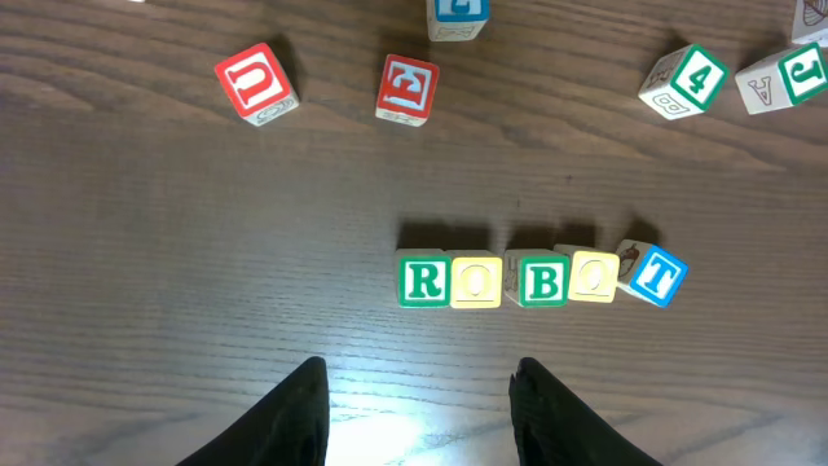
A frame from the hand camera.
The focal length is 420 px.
Prompt: What's the depth to the green-framed cube at (423, 264) in millimetres?
Response: About 240 mm.

Prompt: side-to-side offset of the red-lettered cube at (251, 73) from fingertips
(in millimetres)
Response: 86 mm to the left.

Prompt: What is the depth gap between the gripper fingertips and the red-lettered cube at (251, 73), along the approach direction only in millimetres?
Response: About 161 mm.

Prompt: In the image seen by the wrist camera, must the arm shift upward or downward to aim at the red-lettered cube at (251, 73)?
Response: Up.

